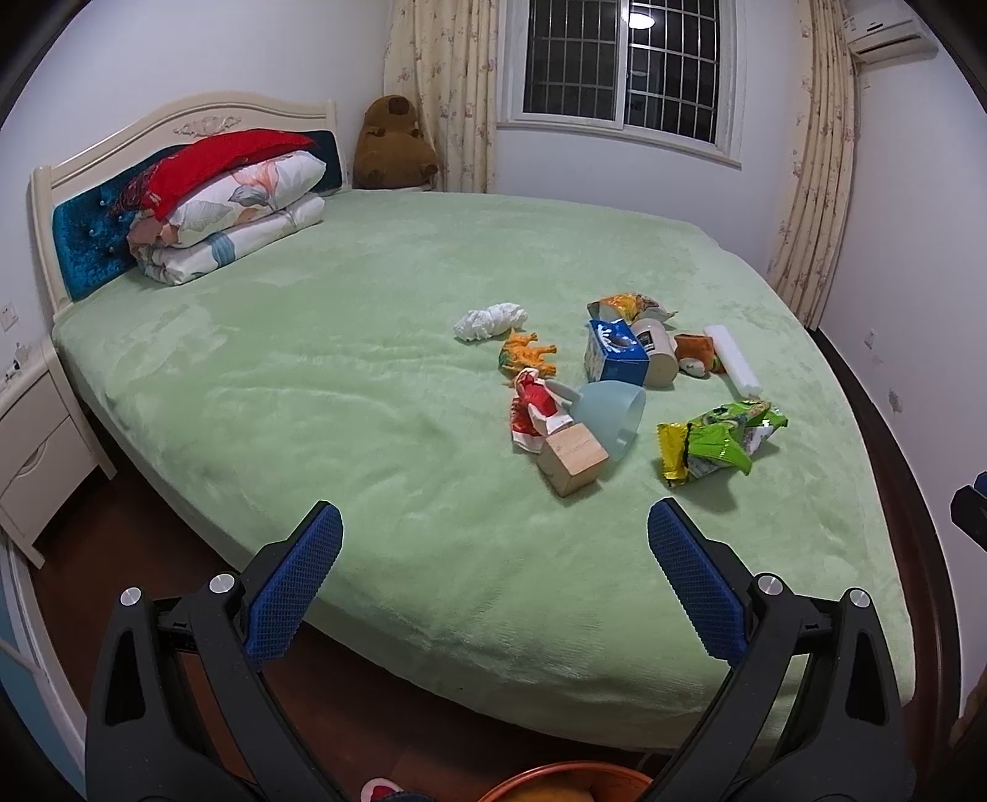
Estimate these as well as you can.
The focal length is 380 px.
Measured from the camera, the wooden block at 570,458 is 25.7 centimetres away.
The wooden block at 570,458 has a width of 4.4 centimetres.
